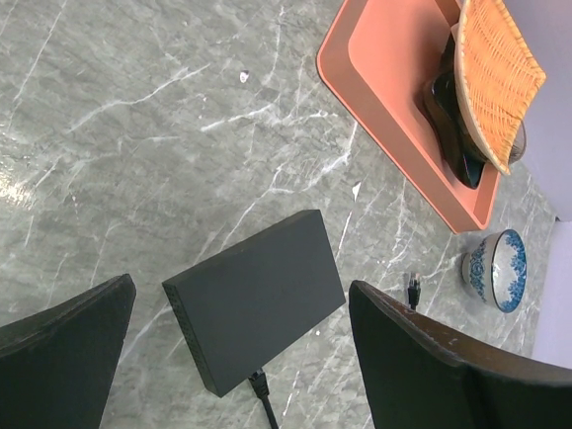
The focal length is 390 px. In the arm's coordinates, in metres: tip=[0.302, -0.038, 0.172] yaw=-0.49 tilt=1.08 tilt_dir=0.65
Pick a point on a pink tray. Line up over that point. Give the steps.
Pink tray: pixel (381, 48)
Spot straight below the gripper: (110, 271)
Error right in the image ~ 0.282 m
Error up in the image ~ 0.249 m
Image right, in the arm's axes = (cos(yaw), sin(yaw)) = (cos(-0.49), sin(-0.49)) = (0.882, -0.471)
Image up, in the arm's axes = (-sin(yaw), cos(yaw)) = (0.471, 0.882)
Move = error right * image right + error up * image up = 0.282 * (0.882, -0.471) + 0.249 * (0.471, 0.882) = (0.366, 0.087) m
New position = tip + move = (0.302, -0.038) + (0.366, 0.087) = (0.668, 0.049) m
Distance to move = sqrt(0.366**2 + 0.087**2) = 0.376 m
Lined up before moving (within 0.02 m)? 0.376 >= 0.02, so no
